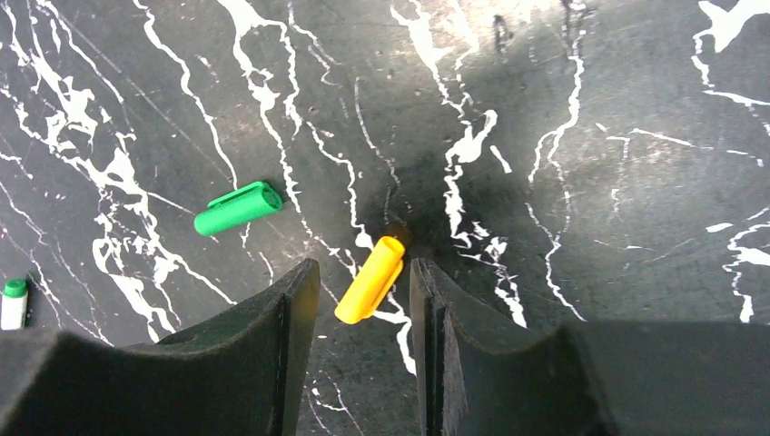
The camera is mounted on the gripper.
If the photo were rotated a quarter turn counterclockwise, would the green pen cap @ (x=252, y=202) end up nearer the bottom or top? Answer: bottom
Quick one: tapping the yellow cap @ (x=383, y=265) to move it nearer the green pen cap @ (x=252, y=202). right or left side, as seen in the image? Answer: right
